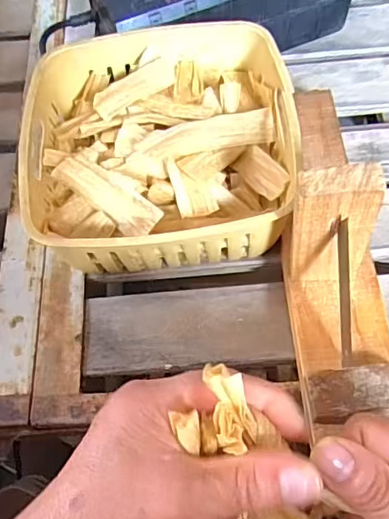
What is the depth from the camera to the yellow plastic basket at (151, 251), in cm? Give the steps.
Edge pixels: (17, 147), (301, 147)
Physical span parallel to the image plane ≈ 21.6 cm
Apparent span = 301 − 17 = 284 px
Focal length ≈ 500 px
Distance = focal length × physical span ÷ apparent span = 500 × 21.6 ÷ 284 = 38.0 cm
